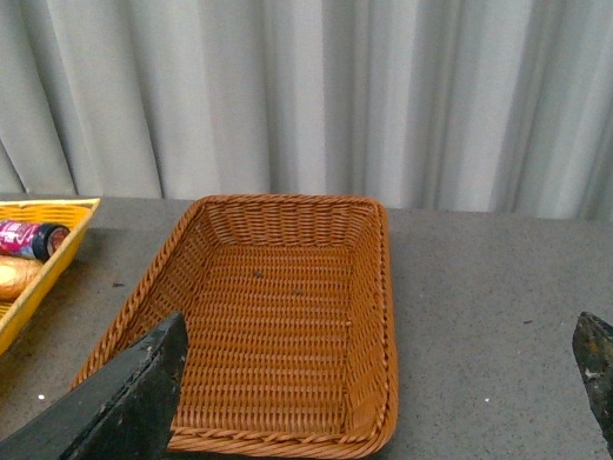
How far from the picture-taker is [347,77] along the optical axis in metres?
0.652

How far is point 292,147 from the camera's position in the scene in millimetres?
702

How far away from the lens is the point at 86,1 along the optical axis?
588 millimetres

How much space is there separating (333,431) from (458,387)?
5.00 inches

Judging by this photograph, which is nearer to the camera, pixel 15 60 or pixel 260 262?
pixel 260 262

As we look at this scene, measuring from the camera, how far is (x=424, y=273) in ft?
1.890

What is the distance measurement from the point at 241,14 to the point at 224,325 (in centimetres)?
38.7

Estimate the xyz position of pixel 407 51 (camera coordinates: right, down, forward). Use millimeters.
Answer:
(133, -236, 603)

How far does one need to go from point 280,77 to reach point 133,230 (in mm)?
303

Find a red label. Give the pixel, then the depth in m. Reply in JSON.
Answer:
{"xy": [27, 240], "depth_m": 0.579}

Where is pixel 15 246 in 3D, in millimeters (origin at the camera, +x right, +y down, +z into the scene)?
(-349, 19, 581)

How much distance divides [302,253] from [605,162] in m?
0.465

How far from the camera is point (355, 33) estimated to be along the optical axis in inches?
24.66

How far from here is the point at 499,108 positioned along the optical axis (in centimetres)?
62.3

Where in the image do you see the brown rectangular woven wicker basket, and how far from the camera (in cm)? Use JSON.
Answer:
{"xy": [272, 319], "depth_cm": 49.2}

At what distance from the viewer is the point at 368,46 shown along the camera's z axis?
0.633 meters

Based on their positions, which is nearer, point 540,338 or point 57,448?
point 57,448

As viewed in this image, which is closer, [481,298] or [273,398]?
[273,398]

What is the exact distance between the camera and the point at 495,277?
1.852ft
